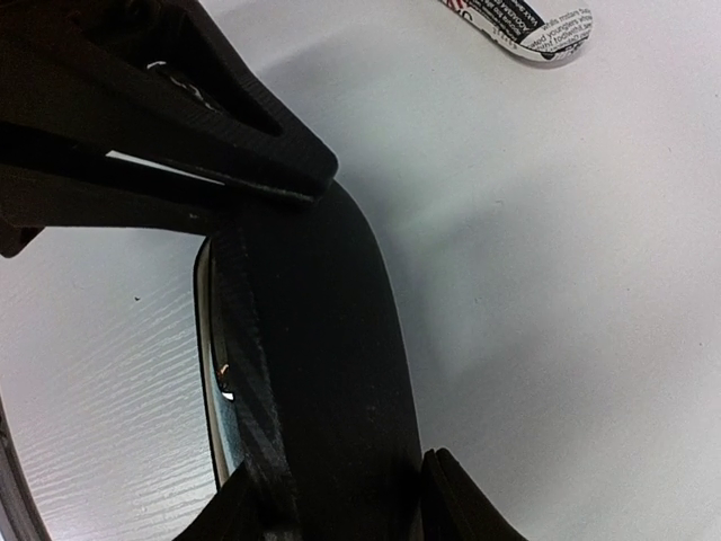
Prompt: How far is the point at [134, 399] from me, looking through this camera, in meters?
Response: Looks like 0.148 m.

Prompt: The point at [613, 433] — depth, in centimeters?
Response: Estimated at 13.2 cm.

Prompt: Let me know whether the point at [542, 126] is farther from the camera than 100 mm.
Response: yes

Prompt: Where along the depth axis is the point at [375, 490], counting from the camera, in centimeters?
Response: Approximately 7.6 cm.

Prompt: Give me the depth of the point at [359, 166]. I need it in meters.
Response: It's 0.168 m away.

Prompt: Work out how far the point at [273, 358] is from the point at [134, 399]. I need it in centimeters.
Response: roughly 12.0 cm

